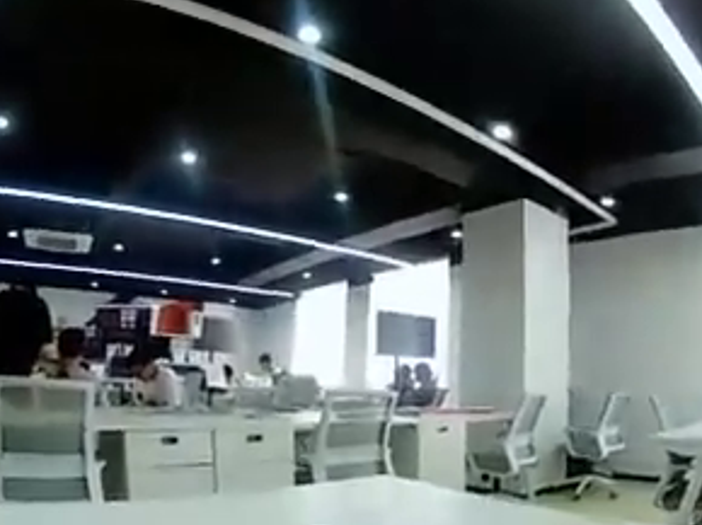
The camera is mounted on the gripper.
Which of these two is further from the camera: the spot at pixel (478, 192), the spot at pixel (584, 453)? Seen from the camera, of the spot at pixel (478, 192) and the spot at pixel (584, 453) the further one is the spot at pixel (478, 192).
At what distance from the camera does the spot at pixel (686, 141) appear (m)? The distance from the camera to the spot at pixel (686, 141) is 3.56 metres.
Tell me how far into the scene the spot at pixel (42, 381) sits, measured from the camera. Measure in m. The camera's distance to the spot at pixel (42, 381) comes out to 1.62 metres.
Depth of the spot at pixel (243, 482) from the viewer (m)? In this image, the depth of the spot at pixel (243, 482) is roughly 2.12 metres.
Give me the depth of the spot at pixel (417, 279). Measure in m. Measured from the camera, the spot at pixel (417, 279) is 6.80 metres away.
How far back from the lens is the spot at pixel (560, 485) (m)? The camera sees the spot at pixel (560, 485) at a depth of 3.99 metres.
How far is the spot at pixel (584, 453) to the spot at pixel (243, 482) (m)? Taking depth into account, the spot at pixel (584, 453) and the spot at pixel (243, 482) are 3.12 metres apart.
